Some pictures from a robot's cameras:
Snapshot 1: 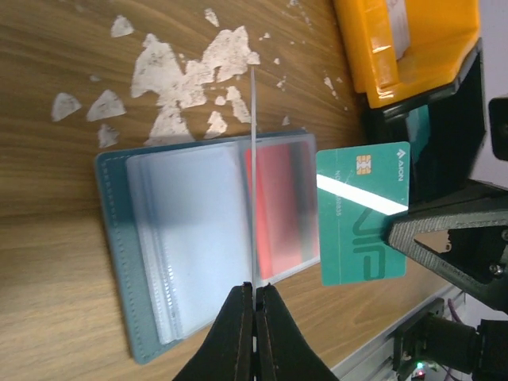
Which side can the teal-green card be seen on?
Right
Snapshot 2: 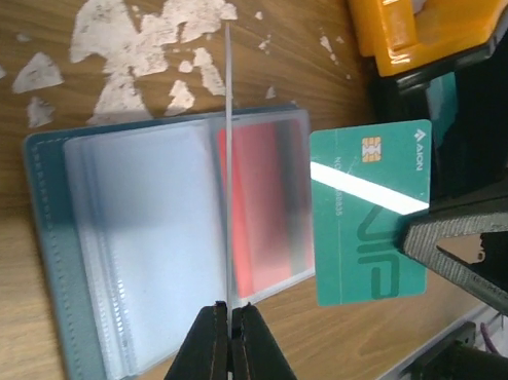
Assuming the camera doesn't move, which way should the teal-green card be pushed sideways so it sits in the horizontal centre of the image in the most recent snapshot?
Left
